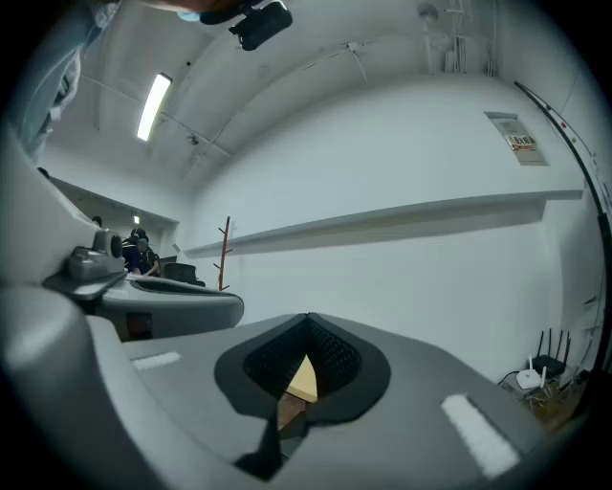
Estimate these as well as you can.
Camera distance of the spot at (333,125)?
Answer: about 1.09 m
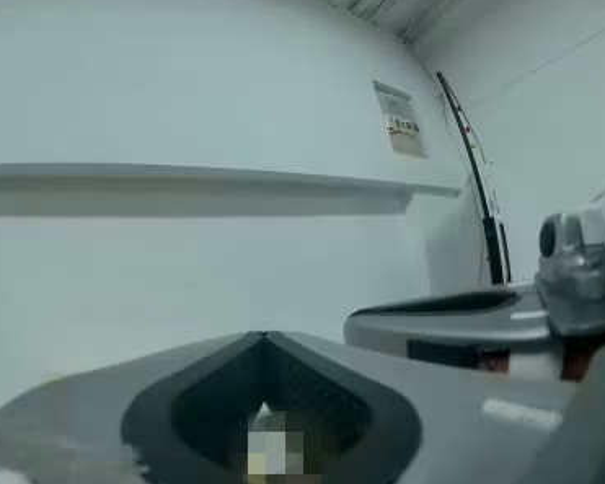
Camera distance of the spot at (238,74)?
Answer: about 0.91 m
